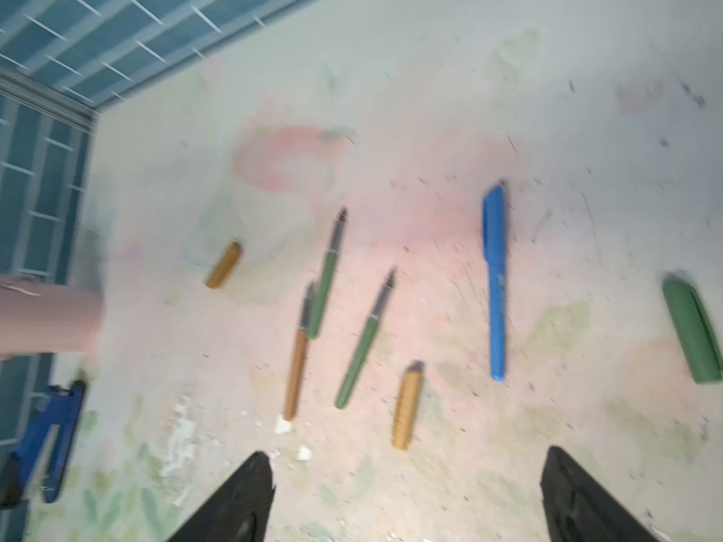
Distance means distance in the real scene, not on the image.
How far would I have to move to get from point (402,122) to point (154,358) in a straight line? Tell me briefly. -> Just about 416 mm.
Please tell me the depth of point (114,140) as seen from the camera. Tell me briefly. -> Approximately 646 mm.
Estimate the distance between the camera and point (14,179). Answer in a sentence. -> I'd estimate 603 mm.
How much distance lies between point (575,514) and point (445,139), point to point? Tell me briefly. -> Roughly 285 mm.
